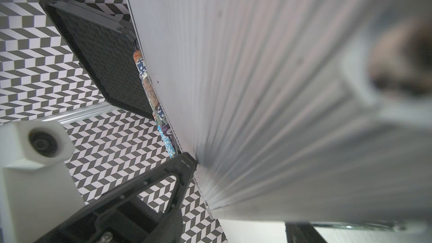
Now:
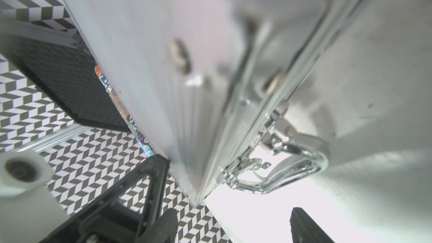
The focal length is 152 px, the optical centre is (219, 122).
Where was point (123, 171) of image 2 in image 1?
[140, 155]
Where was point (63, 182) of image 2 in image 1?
[87, 153]
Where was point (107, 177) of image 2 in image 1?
[125, 157]
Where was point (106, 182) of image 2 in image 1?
[123, 162]
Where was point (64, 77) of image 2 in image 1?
[105, 58]
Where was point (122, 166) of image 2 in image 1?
[139, 150]
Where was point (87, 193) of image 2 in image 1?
[106, 167]
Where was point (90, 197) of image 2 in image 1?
[107, 171]
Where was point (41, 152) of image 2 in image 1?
[72, 122]
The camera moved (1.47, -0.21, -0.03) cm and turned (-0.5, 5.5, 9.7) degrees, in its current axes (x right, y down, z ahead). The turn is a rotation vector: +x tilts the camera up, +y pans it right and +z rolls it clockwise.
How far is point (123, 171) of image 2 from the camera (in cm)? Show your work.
Same point in image 1: (140, 155)
Lens distortion: small
Corrected for the turn = (140, 155) rotated by (0.5, -5.5, -9.7) degrees = (128, 170)
Shift in x = 128 − 123 = 5 px, too small to triangulate
Depth ≈ 62.3 cm
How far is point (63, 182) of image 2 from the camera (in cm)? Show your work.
Same point in image 1: (87, 153)
Lens distortion: small
Corrected for the turn = (87, 153) rotated by (0.5, -5.5, -9.7) degrees = (67, 180)
Shift in x = 67 − 63 = 4 px, too small to triangulate
Depth ≈ 55.9 cm
